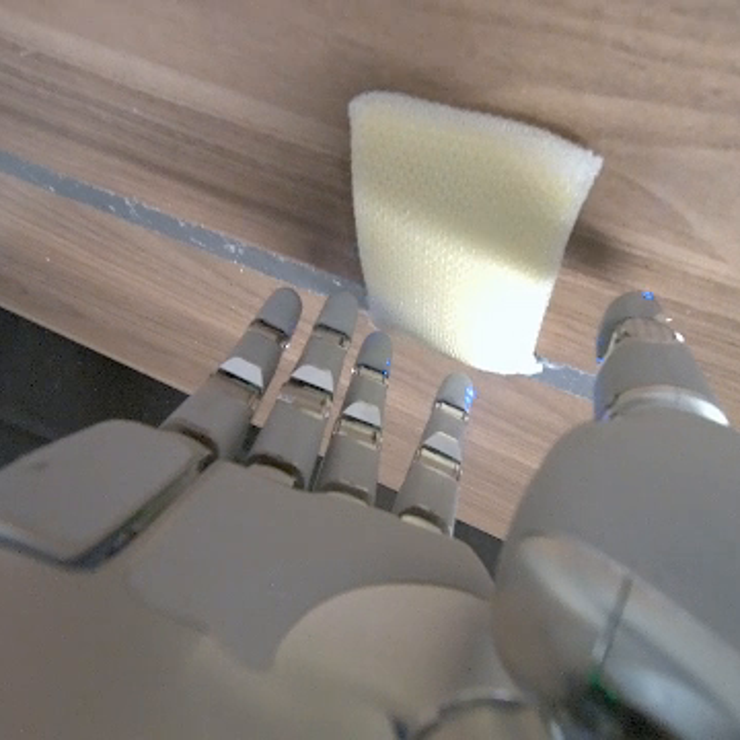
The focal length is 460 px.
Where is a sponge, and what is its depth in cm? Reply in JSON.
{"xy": [465, 227], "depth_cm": 14.4}
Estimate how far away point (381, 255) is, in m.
0.169
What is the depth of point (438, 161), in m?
0.134
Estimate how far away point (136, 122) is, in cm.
19.4
